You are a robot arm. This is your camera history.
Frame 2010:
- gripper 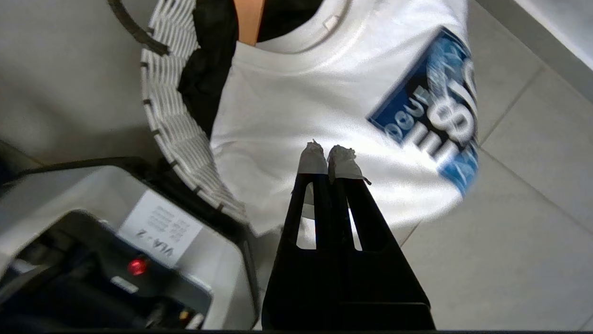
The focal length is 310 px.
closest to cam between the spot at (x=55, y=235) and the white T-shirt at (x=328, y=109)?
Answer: the white T-shirt at (x=328, y=109)
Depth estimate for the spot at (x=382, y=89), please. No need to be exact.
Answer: 13 inches
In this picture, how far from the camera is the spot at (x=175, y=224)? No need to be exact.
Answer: 19 inches
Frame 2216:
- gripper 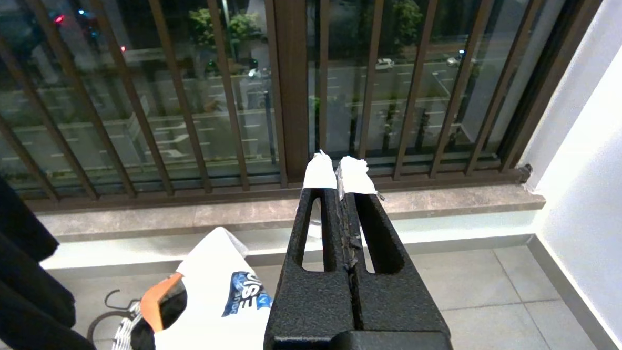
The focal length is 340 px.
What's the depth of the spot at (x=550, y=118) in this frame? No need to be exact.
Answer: 40 inches
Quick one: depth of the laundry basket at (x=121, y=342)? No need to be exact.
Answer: 32 inches
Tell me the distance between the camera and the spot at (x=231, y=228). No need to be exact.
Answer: 44 inches
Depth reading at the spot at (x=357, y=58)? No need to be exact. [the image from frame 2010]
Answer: 13 inches
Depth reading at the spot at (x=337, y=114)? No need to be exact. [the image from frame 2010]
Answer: 13 inches
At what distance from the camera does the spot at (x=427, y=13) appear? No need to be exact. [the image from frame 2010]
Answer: 13 inches
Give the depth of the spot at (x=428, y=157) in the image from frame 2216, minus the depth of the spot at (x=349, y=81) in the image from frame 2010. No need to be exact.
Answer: 32 inches
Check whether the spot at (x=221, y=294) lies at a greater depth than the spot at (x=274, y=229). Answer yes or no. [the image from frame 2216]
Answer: no
